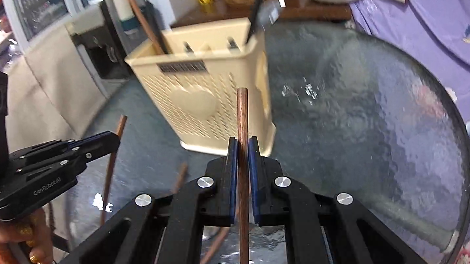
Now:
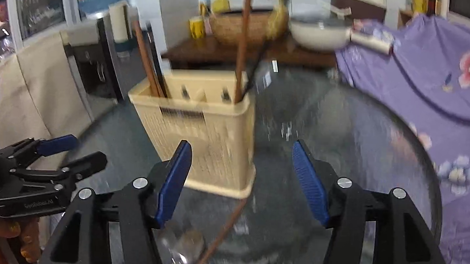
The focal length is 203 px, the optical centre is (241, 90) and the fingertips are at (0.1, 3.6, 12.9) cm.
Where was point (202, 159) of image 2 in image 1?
[212, 118]
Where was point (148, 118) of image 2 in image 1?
[149, 80]
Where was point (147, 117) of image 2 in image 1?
[148, 79]
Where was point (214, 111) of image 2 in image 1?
[217, 56]
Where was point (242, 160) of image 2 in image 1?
[256, 112]
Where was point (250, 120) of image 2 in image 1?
[261, 68]
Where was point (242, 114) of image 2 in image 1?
[248, 55]
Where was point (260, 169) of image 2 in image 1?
[280, 127]
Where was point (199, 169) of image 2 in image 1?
[210, 132]
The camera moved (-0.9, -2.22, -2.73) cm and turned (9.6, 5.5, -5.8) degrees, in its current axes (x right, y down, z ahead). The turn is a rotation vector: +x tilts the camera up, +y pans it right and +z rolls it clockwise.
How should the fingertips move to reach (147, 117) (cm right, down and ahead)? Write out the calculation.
Same point in image 1: (148, 79)
Lens distortion: small
Corrected for the turn = (148, 79) rotated by (-9.6, -5.5, 5.8) degrees = (123, 103)
Disparity in x = 123 − 147 = -24 px
Pixels from centre = 123 − 241 = -118 px
Depth = (focal length × move right − pixels from centre × move ahead) / disparity = (203 × (-0.9) − (-118) × (-2.73)) / (-24) = (-182.7 − 322.14) / (-24) = -504.84 / (-24) = 21.0 cm
Right of the camera ≈ -10.5 cm
Down from the camera ≈ 3.1 cm
Offset = (right, down, depth) − fingertips = (-10.5, 3.1, 21.0) − (0.1, 3.6, 12.9) = (-10.6, -0.5, 8.1) cm
Between the fingers? no
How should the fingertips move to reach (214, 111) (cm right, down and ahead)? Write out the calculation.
Same point in image 1: (217, 56)
Lens distortion: small
Corrected for the turn = (217, 56) rotated by (-9.6, -5.5, 5.8) degrees = (199, 87)
Disparity in y = 87 − 111 = -24 px
Pixels from centre = 87 − 90 = -3 px
Depth = (focal length × move down − pixels from centre × move ahead) / disparity = (203 × (-2.22) − (-3) × (-2.73)) / (-24) = (-450.66 − 8.19) / (-24) = -458.85 / (-24) = 19.1 cm
Right of the camera = (x − centre x) × depth / focal length = (214 − 241) × 19.1 / 203 = -2.5 cm
Down from the camera = (y − centre y) × depth / focal length = (111 − 90) × 19.1 / 203 = 2.0 cm
Offset = (right, down, depth) − fingertips = (-2.5, 2.0, 19.1) − (0.1, 3.6, 12.9) = (-2.6, -1.6, 6.2) cm
Between the fingers? no
